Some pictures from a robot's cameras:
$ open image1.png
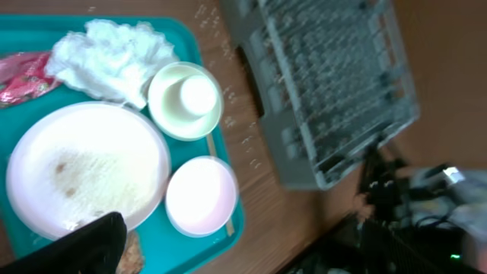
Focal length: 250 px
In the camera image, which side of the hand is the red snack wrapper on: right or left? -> left
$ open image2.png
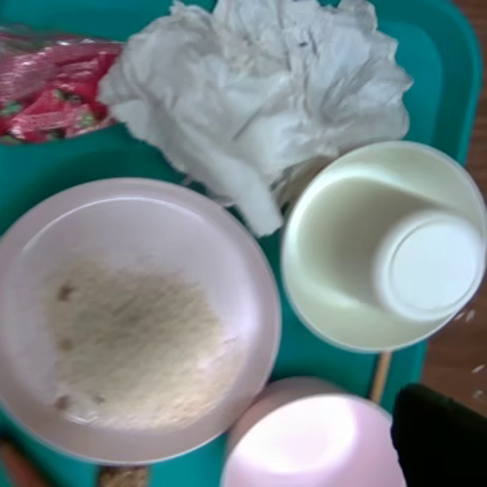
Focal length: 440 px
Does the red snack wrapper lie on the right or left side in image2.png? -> left
